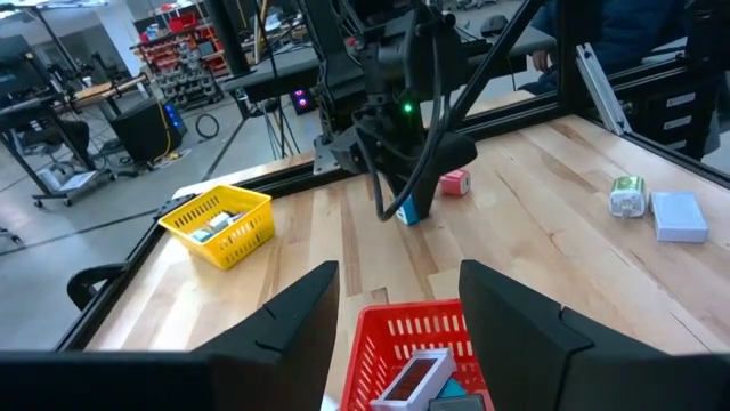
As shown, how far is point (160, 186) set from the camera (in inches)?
134.56

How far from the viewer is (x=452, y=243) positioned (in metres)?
0.406

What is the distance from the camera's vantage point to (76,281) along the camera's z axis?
0.494m

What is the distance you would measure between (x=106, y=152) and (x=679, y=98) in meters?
4.754

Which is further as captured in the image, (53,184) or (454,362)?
(53,184)

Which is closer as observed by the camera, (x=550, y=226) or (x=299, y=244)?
(x=550, y=226)

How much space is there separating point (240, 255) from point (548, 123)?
50.7 centimetres

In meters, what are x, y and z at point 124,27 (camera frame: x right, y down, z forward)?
(-3.017, -2.237, 4.524)

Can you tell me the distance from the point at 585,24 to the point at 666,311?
42.9 cm

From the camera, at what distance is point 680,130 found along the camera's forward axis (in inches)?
23.88

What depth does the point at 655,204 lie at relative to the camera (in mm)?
350

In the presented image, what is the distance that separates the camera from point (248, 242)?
0.491m

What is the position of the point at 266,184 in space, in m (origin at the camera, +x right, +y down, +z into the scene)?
(-0.183, -0.044, 0.661)

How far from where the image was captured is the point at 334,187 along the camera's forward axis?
595 millimetres

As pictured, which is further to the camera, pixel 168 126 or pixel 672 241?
pixel 168 126

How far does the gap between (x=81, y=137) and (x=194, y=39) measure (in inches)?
81.28

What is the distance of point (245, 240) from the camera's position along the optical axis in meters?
0.487

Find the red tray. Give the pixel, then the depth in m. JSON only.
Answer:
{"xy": [392, 331], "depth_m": 0.284}
